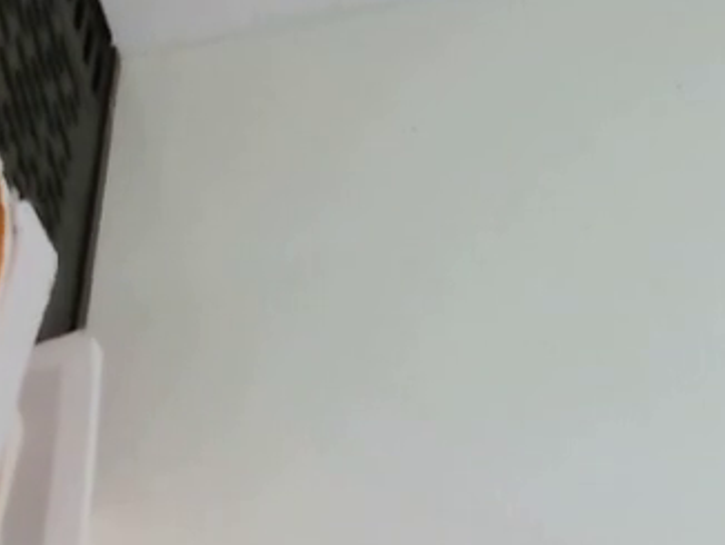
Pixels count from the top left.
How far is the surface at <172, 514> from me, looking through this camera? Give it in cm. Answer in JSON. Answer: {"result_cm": 36.2}
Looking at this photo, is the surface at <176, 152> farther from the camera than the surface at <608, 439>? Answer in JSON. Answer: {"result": true}
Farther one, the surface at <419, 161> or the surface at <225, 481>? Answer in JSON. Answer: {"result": "surface at <419, 161>"}
